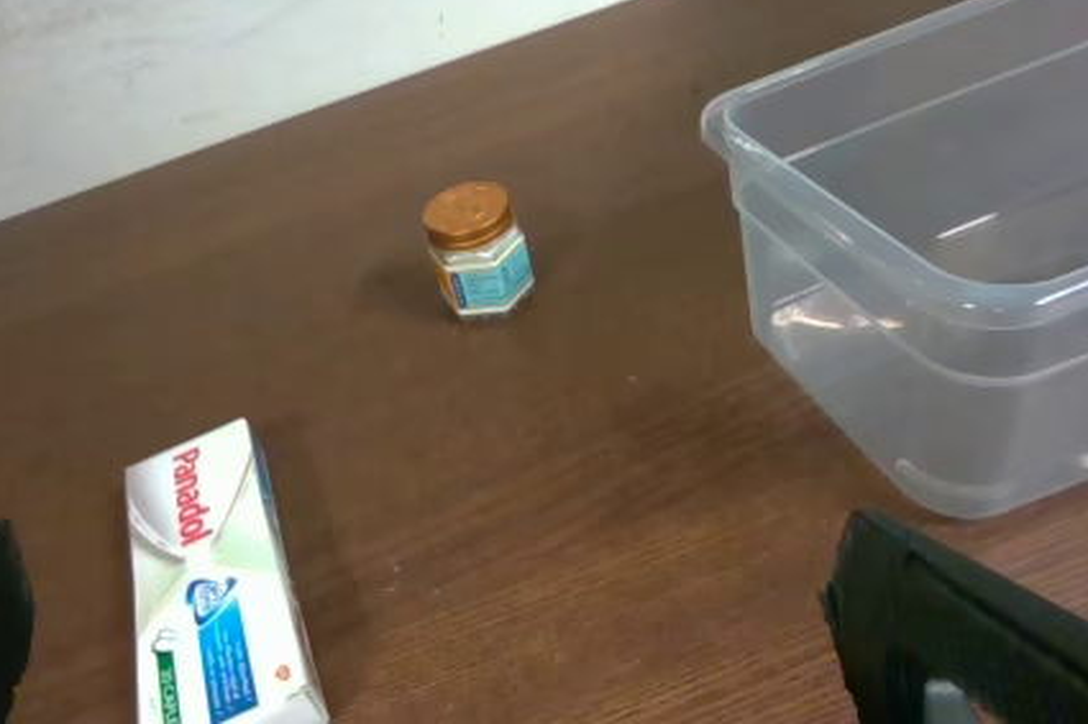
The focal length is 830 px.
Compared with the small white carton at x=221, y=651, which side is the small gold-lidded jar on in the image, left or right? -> right
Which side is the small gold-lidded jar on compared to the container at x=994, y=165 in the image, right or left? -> left
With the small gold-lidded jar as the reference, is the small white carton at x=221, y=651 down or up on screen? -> down
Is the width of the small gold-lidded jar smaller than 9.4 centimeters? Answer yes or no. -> yes
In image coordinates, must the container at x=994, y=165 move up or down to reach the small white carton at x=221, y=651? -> down
